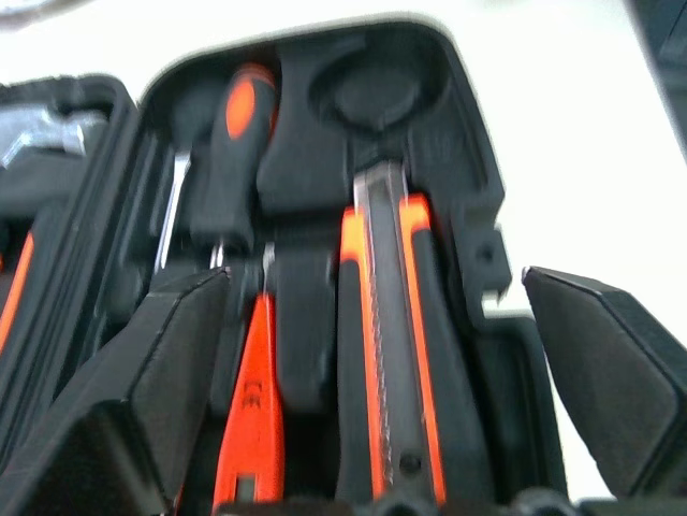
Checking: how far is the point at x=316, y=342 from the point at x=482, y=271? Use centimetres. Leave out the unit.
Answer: 5.1
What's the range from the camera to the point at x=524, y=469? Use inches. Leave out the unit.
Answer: 3.8
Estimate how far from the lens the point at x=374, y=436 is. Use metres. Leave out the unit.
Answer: 0.106
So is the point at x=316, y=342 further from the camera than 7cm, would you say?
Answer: Yep
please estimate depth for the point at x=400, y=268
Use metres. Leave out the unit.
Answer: 0.127
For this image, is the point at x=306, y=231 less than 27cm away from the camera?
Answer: Yep
